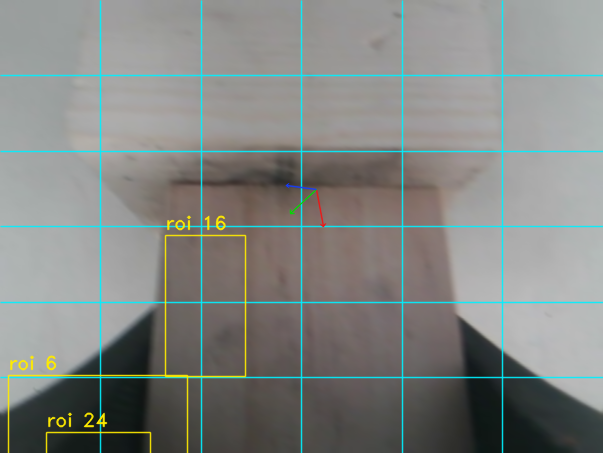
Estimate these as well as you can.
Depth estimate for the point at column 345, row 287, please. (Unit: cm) 8.3 cm
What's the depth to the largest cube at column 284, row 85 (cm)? 8.5 cm
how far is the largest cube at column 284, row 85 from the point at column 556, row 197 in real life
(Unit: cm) 12.1 cm
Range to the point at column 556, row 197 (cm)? 16.2 cm
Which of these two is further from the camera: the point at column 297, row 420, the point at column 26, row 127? The point at column 26, row 127
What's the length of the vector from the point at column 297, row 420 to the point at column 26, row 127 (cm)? 15.0 cm
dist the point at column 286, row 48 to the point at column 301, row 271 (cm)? 4.2 cm
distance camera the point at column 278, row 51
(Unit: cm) 8.7 cm
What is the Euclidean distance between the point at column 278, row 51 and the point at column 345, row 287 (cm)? 4.5 cm
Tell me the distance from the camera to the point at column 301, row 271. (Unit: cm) 8.4 cm
